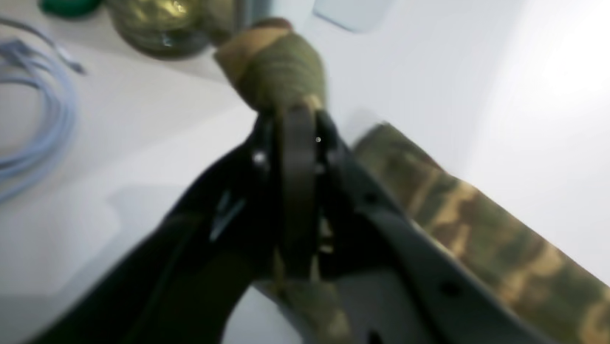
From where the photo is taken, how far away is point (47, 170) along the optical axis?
27.7cm

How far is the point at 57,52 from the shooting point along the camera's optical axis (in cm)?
30.7

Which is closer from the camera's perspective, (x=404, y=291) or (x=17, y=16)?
(x=404, y=291)

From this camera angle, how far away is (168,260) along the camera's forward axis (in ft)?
0.225

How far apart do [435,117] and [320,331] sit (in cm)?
18.3

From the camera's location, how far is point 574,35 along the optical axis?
1.200ft

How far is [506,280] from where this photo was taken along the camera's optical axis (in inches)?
10.62

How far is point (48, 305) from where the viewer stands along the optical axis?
0.251 meters

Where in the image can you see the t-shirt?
(276, 68)

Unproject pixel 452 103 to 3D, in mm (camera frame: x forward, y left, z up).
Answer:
(328, -119, 55)

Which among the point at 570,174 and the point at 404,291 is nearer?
the point at 404,291

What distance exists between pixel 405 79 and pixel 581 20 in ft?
0.619

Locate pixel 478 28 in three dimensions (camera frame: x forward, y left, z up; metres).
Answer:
(0.360, -0.156, 0.129)

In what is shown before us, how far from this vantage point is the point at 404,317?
0.066 metres

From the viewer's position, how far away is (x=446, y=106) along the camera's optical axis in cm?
32.6

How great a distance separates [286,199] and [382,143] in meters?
0.217

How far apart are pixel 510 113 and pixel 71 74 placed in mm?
351
